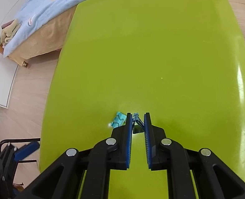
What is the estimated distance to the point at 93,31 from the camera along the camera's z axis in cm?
27.9

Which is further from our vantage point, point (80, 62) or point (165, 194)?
point (80, 62)

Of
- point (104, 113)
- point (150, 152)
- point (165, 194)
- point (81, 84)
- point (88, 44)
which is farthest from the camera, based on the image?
point (88, 44)

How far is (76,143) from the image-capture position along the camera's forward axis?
0.22m

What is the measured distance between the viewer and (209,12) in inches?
6.77

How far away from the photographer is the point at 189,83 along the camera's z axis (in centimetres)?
16.7

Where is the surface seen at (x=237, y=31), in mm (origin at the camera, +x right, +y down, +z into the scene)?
(220, -127, 144)

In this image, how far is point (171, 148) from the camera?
73mm

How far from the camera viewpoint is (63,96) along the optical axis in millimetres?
261

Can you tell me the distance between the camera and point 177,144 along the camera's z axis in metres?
0.07

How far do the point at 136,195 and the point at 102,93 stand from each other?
178mm

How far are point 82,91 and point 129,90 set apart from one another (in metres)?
0.10

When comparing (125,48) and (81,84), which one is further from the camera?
(81,84)

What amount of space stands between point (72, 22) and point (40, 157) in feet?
1.34

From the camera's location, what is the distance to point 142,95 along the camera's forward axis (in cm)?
19.1

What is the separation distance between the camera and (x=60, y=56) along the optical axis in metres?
0.31

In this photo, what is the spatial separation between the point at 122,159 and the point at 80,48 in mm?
281

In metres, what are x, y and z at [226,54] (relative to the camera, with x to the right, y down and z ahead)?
(0.168, -0.069, 0.149)

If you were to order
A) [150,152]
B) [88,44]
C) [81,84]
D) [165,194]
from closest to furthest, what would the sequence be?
1. [150,152]
2. [165,194]
3. [81,84]
4. [88,44]

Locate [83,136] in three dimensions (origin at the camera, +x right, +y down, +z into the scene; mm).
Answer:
(-70, 67, 216)

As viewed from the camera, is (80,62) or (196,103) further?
(80,62)

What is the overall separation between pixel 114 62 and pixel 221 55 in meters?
0.19

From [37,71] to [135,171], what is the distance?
1.36 m
